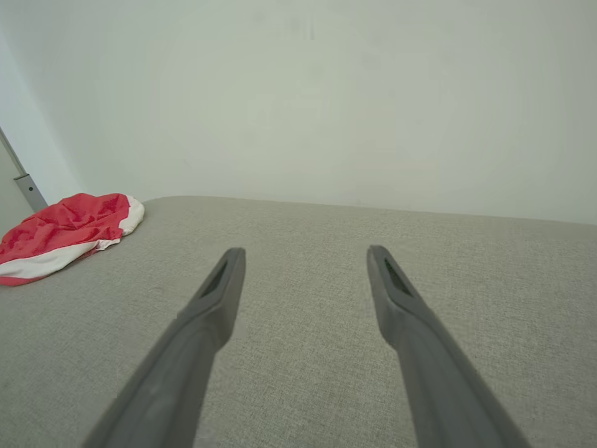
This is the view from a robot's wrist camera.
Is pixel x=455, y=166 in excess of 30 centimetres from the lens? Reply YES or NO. YES.
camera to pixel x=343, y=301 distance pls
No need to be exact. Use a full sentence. The z-distance from the camera to pixel x=343, y=301 is 27 centimetres.
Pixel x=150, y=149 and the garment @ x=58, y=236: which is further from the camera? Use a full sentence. Comparing the garment @ x=58, y=236 and pixel x=150, y=149, the more distant object is pixel x=150, y=149.
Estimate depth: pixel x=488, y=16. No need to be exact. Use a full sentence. From the lens, pixel x=488, y=16 is about 44 centimetres away.
